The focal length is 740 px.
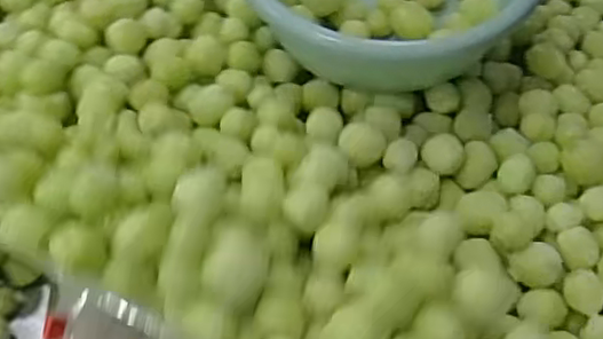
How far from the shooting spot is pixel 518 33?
2.061 feet

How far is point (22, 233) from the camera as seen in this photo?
17.16 inches

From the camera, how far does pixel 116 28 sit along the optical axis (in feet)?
1.90

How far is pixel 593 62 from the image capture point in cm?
61.1

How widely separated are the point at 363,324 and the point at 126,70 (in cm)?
28.6

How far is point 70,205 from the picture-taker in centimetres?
44.1

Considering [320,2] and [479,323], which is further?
[320,2]

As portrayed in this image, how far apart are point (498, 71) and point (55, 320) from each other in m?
0.39

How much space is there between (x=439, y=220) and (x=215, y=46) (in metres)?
0.23

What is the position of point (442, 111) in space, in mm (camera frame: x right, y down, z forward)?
(111, -46, 579)

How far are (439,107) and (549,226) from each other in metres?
0.13

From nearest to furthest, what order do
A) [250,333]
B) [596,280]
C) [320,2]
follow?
[250,333] → [596,280] → [320,2]

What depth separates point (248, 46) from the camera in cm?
58.9

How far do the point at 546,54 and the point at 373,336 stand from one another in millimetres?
310

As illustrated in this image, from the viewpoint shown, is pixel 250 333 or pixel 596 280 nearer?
pixel 250 333

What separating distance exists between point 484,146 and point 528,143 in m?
0.03

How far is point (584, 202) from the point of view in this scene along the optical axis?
0.50 m

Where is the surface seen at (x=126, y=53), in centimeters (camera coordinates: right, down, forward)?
(-14.0, -9.3, 58.5)

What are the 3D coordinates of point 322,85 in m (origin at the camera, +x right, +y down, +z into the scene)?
(0.017, -0.068, 0.588)

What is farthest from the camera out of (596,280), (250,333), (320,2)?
(320,2)

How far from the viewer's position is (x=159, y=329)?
44.7 cm

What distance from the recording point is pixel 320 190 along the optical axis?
18.32 inches
